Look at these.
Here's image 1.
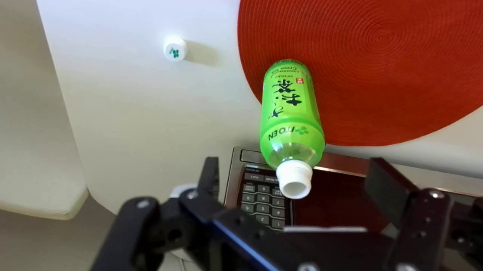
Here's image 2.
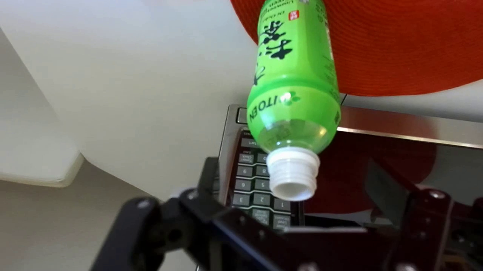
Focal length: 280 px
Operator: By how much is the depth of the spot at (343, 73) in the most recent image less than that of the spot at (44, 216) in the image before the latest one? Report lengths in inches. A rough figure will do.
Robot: 9 in
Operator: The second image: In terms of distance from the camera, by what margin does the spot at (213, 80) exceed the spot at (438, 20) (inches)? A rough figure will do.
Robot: 4 in
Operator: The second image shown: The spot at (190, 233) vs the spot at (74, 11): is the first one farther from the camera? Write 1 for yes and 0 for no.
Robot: 0
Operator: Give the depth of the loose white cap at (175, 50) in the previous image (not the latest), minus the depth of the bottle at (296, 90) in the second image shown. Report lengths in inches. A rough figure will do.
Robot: 8 in
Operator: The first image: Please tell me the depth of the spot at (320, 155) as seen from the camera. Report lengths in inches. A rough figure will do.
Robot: 11 in
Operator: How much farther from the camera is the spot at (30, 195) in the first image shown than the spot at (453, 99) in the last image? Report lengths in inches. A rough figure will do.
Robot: 9 in
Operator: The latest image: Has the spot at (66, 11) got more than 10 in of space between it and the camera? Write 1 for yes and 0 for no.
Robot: 1
